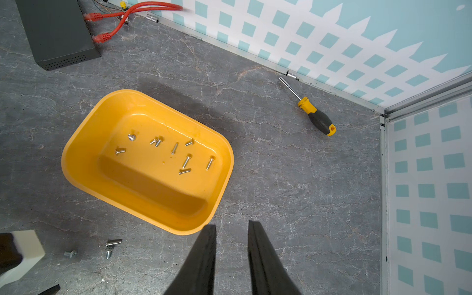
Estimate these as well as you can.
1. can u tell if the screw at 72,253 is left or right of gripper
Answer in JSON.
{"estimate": "left"}
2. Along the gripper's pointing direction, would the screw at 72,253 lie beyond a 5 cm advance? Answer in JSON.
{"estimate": true}
